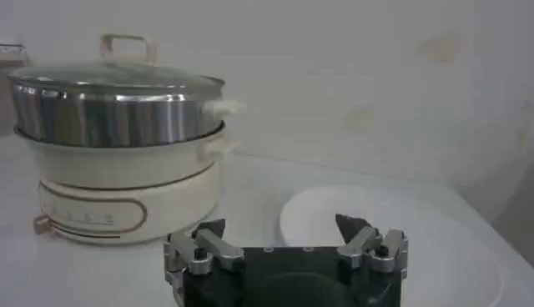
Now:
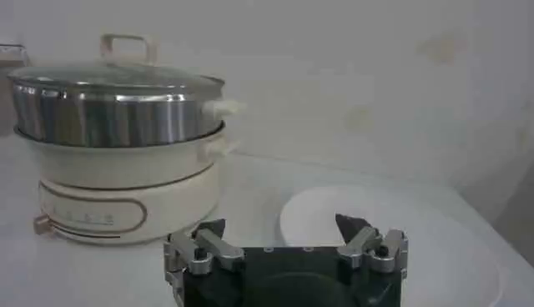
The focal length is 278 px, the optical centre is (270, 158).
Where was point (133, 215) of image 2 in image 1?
moved
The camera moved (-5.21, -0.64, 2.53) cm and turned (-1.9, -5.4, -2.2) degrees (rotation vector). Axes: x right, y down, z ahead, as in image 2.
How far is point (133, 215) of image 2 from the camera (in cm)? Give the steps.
In image 1: it moved, so can't triangulate
Estimated depth ≈ 26.0 cm
